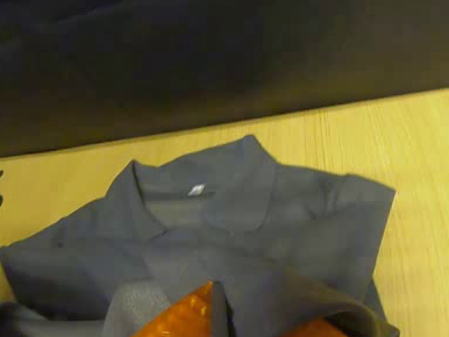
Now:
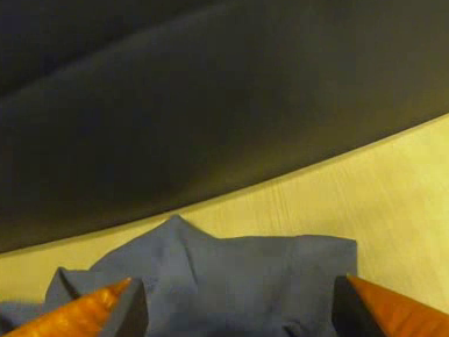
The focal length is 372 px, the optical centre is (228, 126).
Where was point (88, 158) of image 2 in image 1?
[197, 57]
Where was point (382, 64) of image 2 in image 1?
[422, 27]
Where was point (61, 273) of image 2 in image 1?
[133, 167]
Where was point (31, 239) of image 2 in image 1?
[93, 137]
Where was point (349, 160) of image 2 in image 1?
[384, 107]
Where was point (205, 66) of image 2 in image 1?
[306, 1]
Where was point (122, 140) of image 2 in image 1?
[229, 45]
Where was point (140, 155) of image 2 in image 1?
[236, 61]
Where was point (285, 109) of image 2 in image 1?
[349, 47]
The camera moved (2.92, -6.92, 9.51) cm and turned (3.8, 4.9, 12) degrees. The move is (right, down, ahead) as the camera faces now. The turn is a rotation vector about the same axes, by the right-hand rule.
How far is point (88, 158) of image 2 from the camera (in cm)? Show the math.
In image 1: (197, 57)
Lens distortion: too large to triangulate
Estimated depth ≈ 26.0 cm
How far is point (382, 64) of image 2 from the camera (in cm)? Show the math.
In image 1: (422, 27)
Lens distortion: too large to triangulate
Estimated depth ≈ 22.5 cm
